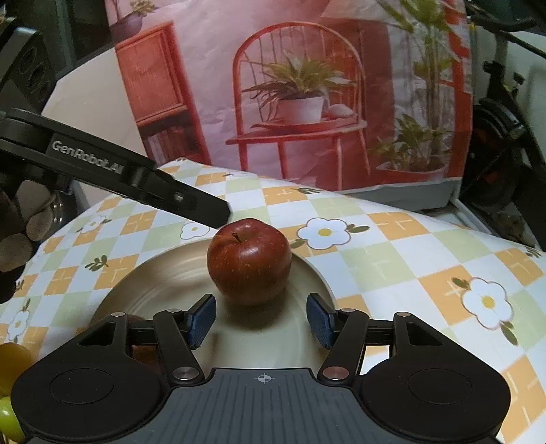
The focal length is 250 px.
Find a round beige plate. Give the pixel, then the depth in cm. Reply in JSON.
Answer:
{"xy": [160, 273], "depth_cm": 22.6}

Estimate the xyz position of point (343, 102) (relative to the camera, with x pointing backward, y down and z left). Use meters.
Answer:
(-0.686, -0.427, -0.255)

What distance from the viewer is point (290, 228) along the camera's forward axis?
10.89 inches

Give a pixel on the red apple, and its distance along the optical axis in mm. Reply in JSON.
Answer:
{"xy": [249, 261], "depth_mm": 157}

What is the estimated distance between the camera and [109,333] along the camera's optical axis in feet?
0.24

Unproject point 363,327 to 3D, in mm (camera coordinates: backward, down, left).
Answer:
(-83, 32, -37)

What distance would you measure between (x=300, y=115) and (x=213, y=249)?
0.68m

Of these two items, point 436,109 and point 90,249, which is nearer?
point 90,249

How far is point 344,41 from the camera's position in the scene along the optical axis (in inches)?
22.18

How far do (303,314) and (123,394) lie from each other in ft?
0.47

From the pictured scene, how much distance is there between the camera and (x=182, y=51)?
1.850ft

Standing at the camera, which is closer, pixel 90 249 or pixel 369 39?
pixel 90 249

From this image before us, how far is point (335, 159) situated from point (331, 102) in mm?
194

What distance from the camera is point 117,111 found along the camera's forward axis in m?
0.91

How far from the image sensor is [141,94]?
629 millimetres

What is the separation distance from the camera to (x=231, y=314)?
0.19 metres

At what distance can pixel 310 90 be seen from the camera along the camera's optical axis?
665 millimetres

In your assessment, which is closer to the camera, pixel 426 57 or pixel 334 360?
pixel 334 360

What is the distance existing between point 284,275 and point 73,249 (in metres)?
0.36

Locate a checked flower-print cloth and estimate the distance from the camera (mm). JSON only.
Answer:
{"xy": [410, 253], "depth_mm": 212}
